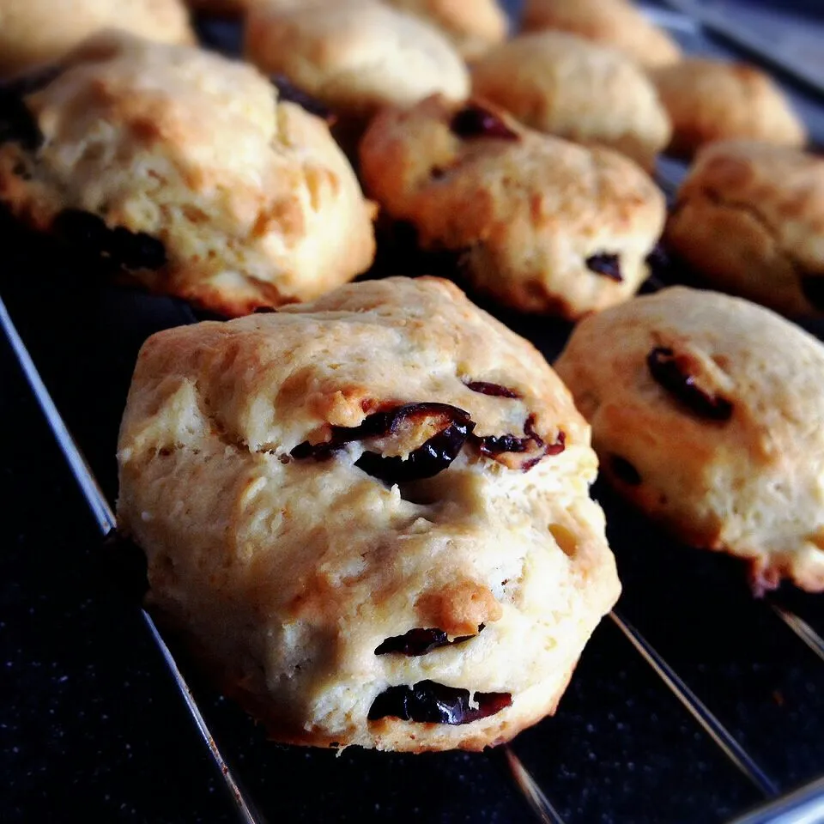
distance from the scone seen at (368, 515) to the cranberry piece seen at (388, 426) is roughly 11 millimeters
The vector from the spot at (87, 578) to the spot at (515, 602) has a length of 57 millimeters.
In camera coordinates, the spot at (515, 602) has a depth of 153 millimeters.
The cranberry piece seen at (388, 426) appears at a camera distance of 154 millimeters.
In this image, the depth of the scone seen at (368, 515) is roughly 151 millimeters.
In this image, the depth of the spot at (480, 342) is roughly 173 millimeters.
